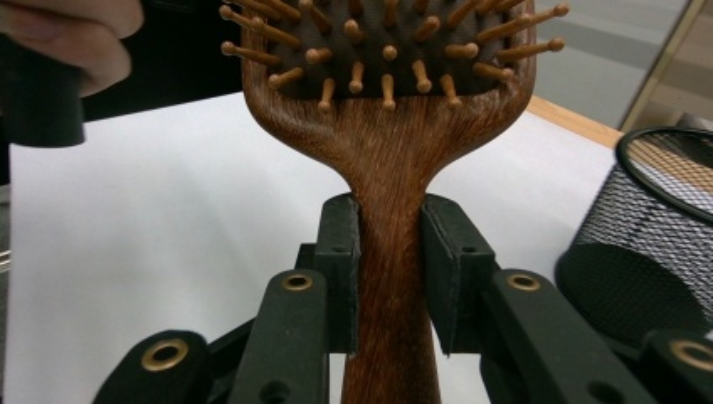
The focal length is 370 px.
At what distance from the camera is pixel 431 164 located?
0.274 ft

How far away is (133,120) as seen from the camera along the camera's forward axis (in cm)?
39.5

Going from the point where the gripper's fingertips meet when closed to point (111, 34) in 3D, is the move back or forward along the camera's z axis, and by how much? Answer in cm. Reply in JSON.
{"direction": "forward", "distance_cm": 3.0}

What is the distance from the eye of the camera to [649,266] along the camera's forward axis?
178 mm

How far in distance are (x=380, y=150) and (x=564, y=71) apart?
61.55 inches

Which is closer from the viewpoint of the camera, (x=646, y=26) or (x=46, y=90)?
(x=46, y=90)

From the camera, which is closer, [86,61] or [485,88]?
[485,88]

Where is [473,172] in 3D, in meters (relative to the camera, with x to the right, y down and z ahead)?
(0.109, -0.027, 0.337)

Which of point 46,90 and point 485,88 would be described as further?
point 46,90

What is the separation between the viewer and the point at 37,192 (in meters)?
0.297

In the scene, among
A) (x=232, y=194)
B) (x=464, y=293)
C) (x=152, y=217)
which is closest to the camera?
(x=464, y=293)

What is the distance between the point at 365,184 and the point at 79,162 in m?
0.357

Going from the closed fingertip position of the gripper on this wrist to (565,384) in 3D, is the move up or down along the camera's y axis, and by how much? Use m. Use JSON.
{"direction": "down", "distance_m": 0.016}

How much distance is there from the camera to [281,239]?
26.5cm

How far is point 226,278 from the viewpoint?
23.8 cm

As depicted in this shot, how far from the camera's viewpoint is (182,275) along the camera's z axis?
23.9cm

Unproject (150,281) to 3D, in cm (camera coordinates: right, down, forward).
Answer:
(-13.2, 5.2, 23.3)

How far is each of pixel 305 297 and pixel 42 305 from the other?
0.243m

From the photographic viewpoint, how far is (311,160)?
344mm

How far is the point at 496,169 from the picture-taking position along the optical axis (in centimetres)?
34.3

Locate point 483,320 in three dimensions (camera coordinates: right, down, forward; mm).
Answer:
(24, 22, 68)

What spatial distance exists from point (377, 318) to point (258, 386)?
38 millimetres

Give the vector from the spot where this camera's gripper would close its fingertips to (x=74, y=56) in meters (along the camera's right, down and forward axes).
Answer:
(-0.115, -0.061, 0.024)

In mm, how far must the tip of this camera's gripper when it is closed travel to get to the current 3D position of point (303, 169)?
232

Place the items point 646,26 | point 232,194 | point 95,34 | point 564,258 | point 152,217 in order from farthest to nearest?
point 646,26 > point 232,194 > point 152,217 > point 564,258 > point 95,34

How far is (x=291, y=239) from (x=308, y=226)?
0.018 meters

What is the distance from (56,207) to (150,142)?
10.6 centimetres
